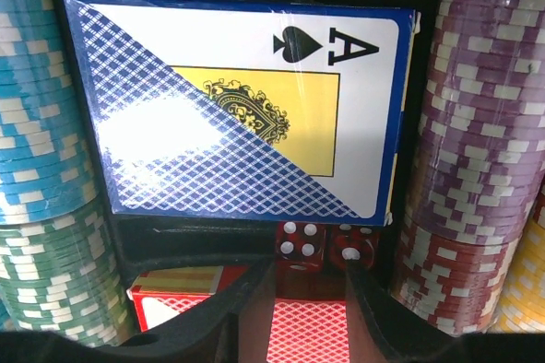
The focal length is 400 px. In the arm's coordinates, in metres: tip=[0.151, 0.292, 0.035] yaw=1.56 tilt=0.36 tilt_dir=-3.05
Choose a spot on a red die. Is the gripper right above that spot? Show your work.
Red die: at (301, 238)
Spot straight below the gripper: (308, 265)
Gap right in the picture ≈ -0.003 m
Gap up in the picture ≈ 0.010 m
Picture right, in the arm's axes = (cos(yaw), sin(yaw)) = (cos(1.56), sin(1.56)) = (0.011, 1.000)
Picture up, in the arm's axes = (-sin(yaw), cos(yaw)) = (-1.000, 0.011)
Move = gap right × picture right + gap up × picture up = -0.003 × (0.011, 1.000) + 0.010 × (-1.000, 0.011) = (-0.010, -0.003) m
Target = tip + move = (0.151, 0.292) + (-0.010, -0.003) = (0.141, 0.289) m
Length of the move = √((-0.010)² + (-0.003)²) = 0.010 m
Lined up (within 0.02 m)? 0.010 < 0.02, so yes
